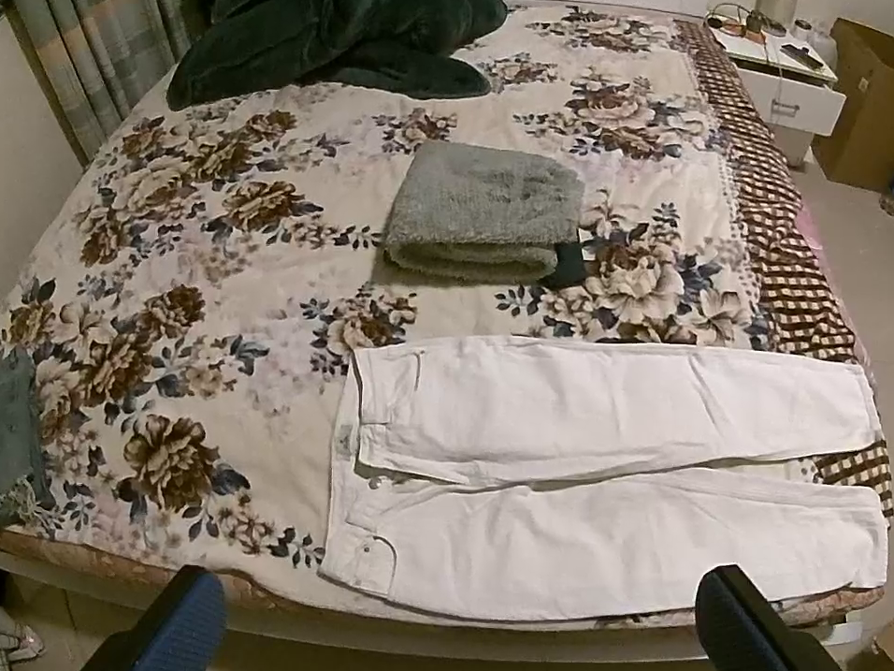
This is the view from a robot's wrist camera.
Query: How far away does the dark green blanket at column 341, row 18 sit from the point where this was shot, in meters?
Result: It's 1.134 meters away.
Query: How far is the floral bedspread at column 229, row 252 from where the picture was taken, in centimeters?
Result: That's 98.4 centimeters.
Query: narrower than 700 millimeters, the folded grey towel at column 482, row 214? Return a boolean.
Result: true
